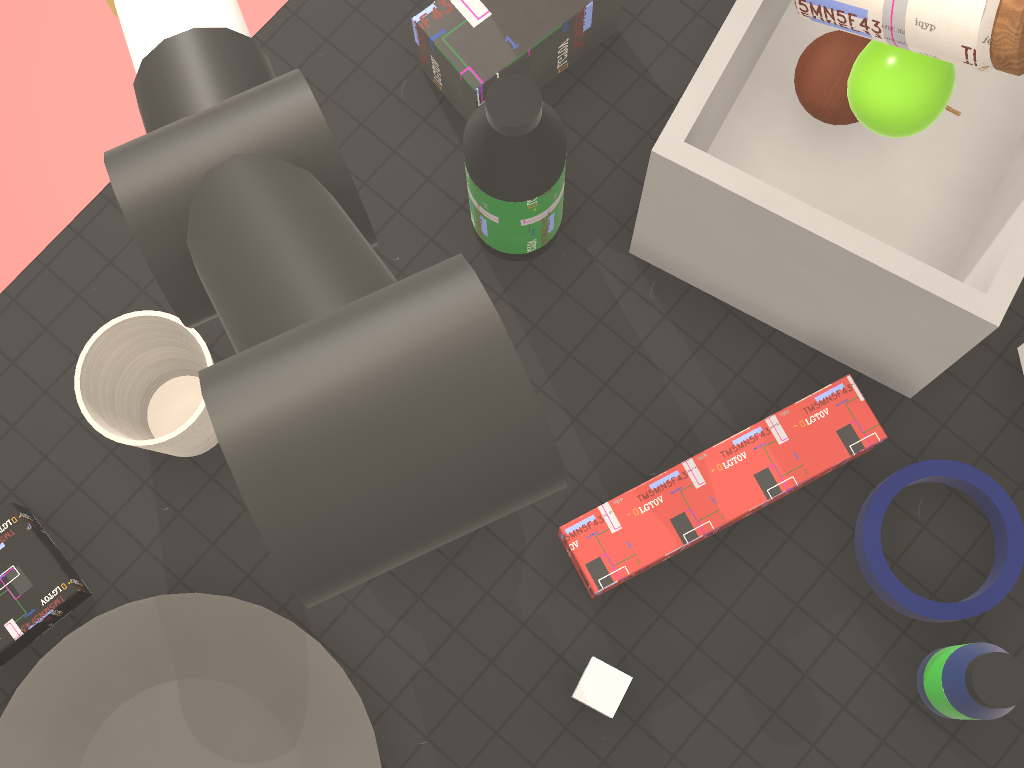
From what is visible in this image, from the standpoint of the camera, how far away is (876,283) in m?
0.744

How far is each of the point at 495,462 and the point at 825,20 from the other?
1.633 ft

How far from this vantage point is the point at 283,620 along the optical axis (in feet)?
2.727

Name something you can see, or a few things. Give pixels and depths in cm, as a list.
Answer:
- box [721, 486]: 82.7 cm

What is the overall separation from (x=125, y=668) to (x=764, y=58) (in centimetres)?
56.3

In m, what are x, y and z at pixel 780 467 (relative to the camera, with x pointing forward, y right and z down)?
(0.829, 0.159, 0.049)

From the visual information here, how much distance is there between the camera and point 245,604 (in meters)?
0.834

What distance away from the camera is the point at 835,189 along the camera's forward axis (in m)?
0.908

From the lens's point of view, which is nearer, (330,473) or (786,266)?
(330,473)

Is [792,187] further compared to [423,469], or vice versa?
[792,187]

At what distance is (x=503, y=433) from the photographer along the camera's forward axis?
1.222 ft

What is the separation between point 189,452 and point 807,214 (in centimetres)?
39.4

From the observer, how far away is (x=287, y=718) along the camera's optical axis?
2.738 feet

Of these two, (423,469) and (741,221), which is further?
(741,221)

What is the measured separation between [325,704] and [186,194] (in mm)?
409

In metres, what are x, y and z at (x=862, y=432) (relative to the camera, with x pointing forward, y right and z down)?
(0.834, 0.209, 0.029)

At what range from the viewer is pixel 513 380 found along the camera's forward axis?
1.214 ft

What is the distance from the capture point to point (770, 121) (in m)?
0.920
